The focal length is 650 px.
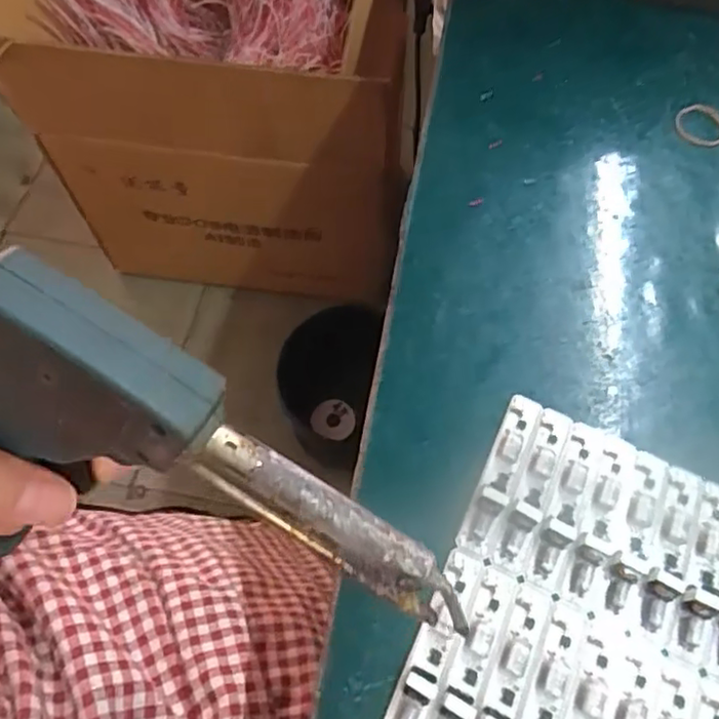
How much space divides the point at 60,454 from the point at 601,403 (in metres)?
0.229

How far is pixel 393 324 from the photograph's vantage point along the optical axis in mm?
328

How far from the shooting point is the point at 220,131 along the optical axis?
0.778 meters

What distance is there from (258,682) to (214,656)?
2.6 centimetres

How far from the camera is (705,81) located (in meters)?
0.392

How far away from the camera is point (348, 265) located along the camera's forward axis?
1007 millimetres

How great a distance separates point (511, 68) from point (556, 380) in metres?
0.210

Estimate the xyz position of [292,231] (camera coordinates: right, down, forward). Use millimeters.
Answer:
(-97, -192, 948)

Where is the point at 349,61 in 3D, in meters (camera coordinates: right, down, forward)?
(-0.012, -0.366, 0.759)

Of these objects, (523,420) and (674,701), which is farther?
(523,420)

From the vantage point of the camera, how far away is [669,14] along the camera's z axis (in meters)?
0.411

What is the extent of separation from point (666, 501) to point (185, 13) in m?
0.987

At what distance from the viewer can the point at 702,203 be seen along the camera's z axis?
356 millimetres

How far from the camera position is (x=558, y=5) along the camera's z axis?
435mm

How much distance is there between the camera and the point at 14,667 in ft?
1.050

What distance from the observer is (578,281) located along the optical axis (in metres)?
0.334

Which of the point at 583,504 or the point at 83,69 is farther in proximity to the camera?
the point at 83,69

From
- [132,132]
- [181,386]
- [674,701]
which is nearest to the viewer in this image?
[181,386]

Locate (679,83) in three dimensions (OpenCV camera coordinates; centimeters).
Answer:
(20.5, -17.6, 39.2)

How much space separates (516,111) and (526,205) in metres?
0.068

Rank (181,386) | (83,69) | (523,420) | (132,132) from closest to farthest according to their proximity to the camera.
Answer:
(181,386)
(523,420)
(83,69)
(132,132)

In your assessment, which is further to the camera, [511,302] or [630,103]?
[630,103]

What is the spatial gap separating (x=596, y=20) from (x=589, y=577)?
368 millimetres
